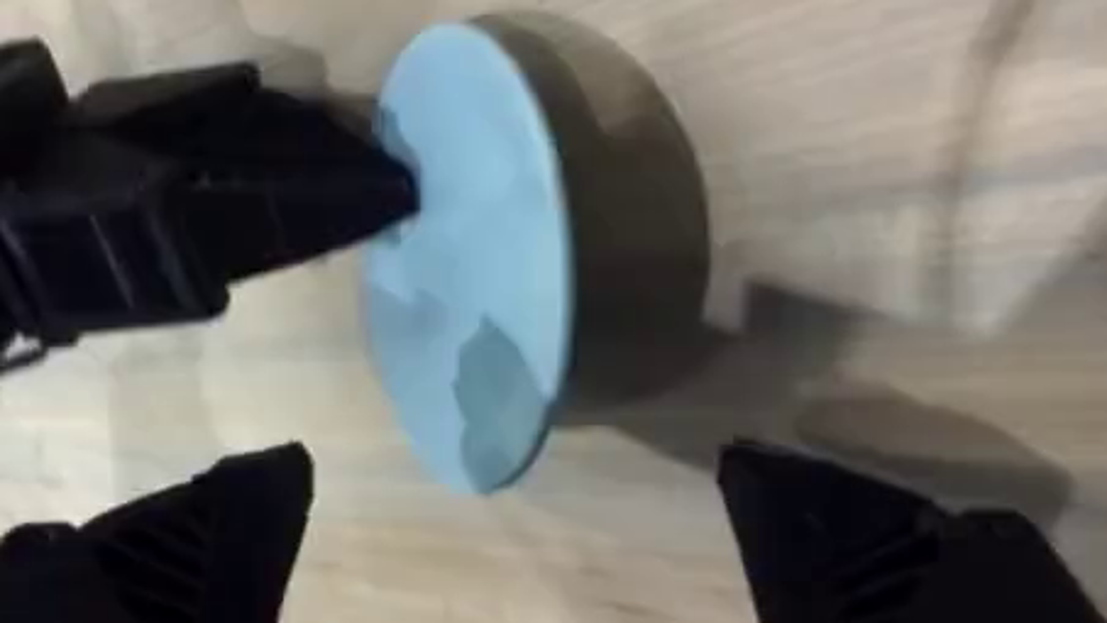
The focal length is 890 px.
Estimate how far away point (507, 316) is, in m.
0.208
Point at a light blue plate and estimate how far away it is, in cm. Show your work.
Location: (467, 272)
Endpoints: (469, 25), (469, 489)
Size in pixels = 489 - 25 = 464 px
Physical size: about 11.2 cm
Distance = focal length * physical size / size in pixels = 890 * 11.2 / 464 = 21.5 cm
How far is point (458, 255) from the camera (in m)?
0.228
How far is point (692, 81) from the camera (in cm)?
19.6
